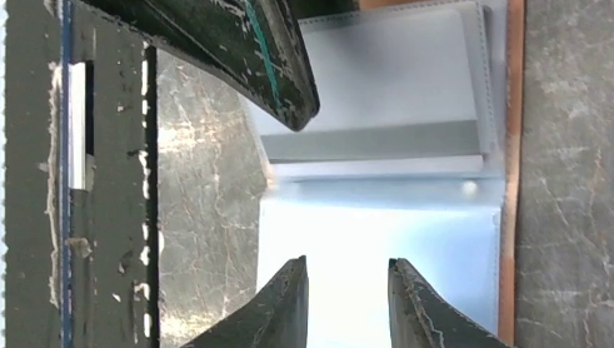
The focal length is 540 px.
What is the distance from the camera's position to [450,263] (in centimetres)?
17.9

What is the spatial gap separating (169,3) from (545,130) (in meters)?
0.126

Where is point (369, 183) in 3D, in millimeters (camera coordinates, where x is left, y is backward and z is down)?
(-24, -202, 4)

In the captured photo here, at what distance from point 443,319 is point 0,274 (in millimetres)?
314

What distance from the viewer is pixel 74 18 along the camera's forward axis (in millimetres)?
317

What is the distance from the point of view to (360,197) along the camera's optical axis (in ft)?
0.660

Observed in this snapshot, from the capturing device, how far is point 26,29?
33.4 centimetres

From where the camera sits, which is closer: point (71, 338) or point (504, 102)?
point (504, 102)

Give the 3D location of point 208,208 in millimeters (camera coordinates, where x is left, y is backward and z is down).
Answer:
(45, -255, 16)

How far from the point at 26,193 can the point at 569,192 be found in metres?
0.288

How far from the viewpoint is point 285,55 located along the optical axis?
15.2cm

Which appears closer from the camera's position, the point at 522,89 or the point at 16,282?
the point at 522,89

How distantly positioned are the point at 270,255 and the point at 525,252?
0.328ft

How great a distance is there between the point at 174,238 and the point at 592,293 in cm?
18.4

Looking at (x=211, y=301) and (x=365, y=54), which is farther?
(x=211, y=301)

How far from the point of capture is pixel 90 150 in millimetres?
301

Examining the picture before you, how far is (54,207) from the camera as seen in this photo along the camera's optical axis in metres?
0.308

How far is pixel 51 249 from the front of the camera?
1.005 feet

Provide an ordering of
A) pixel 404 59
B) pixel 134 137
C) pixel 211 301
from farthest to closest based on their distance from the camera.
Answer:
pixel 134 137
pixel 211 301
pixel 404 59

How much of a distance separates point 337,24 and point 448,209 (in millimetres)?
72

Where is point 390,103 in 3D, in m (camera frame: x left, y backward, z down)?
(-0.029, -0.182, -0.024)

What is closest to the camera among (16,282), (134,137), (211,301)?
(211,301)

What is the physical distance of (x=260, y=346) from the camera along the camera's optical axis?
0.085m
